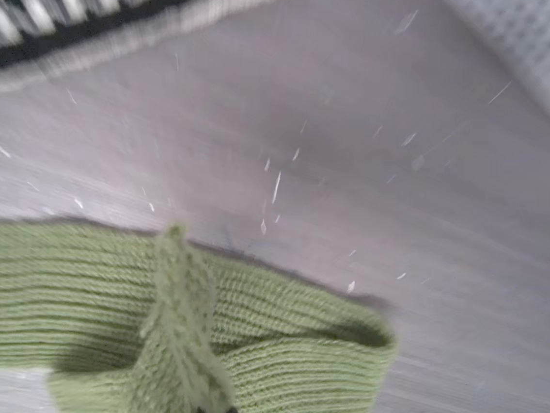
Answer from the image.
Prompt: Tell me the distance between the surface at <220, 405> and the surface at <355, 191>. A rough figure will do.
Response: 18 cm.

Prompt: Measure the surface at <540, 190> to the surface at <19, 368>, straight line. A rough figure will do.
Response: 40 cm.

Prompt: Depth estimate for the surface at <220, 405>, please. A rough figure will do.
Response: 8 cm.

